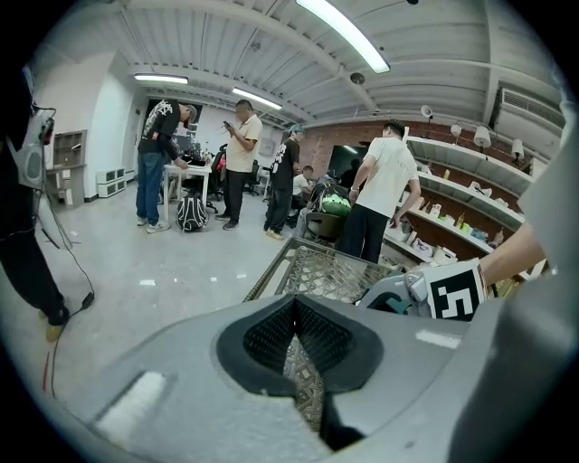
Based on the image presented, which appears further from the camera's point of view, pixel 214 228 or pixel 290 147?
pixel 214 228

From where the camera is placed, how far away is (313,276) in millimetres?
408

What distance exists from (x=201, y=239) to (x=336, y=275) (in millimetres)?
1615

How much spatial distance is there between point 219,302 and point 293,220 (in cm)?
201.9

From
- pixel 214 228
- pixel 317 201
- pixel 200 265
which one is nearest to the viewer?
pixel 200 265

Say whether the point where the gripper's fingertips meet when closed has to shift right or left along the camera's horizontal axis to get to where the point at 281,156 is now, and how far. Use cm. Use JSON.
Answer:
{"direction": "left", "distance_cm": 12.8}

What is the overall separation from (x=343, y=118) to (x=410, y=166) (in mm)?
2931

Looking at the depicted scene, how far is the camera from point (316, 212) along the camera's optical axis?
1420 millimetres

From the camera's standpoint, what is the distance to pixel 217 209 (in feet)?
8.11

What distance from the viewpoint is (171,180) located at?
2047mm

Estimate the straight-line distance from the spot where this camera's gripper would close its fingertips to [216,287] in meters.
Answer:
1.16

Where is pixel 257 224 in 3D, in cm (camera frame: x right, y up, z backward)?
(-58.2, 5.8, -231.5)

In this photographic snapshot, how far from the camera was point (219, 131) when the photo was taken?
3.80 metres

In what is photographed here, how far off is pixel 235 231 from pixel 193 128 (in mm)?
4348

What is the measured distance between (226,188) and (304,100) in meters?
3.10

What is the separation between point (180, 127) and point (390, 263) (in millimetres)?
6211

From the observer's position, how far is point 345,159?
2151mm

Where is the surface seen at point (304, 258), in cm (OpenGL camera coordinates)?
(4.8, -11.0, -48.7)

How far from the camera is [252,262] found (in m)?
1.41

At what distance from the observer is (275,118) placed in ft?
12.98

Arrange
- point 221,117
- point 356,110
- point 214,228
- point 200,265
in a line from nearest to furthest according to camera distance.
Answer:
point 200,265 < point 214,228 < point 356,110 < point 221,117

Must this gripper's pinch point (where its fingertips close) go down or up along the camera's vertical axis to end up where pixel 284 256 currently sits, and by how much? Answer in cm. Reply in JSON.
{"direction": "down", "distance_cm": 4.3}

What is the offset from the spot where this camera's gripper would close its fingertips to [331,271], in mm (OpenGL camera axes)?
(131, -97, -337)

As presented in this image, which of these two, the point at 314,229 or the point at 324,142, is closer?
the point at 314,229

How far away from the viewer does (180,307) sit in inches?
28.16

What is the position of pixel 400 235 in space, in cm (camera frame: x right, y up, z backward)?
(127.0, -8.8, -134.5)

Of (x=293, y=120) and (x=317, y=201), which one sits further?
(x=293, y=120)
